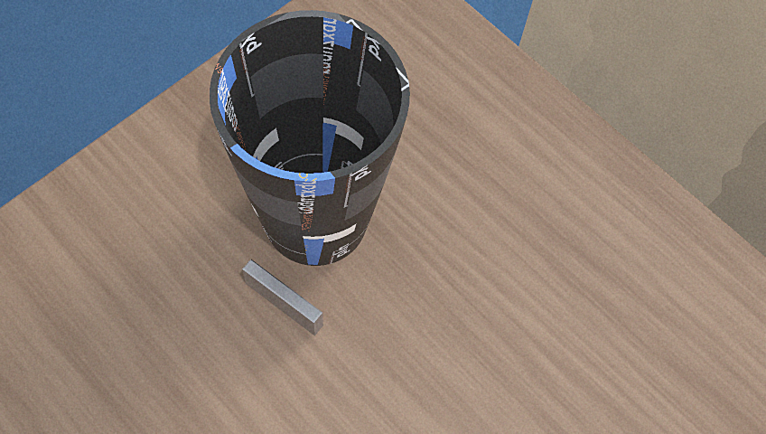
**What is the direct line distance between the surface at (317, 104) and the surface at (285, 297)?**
~11.3 centimeters

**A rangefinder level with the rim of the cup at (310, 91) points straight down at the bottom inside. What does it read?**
~14.3 centimeters

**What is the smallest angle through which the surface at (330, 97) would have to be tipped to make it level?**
~84°

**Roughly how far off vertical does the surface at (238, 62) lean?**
~5°

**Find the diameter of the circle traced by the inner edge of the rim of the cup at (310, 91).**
~9.0 centimeters

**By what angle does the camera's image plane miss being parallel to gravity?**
~65°

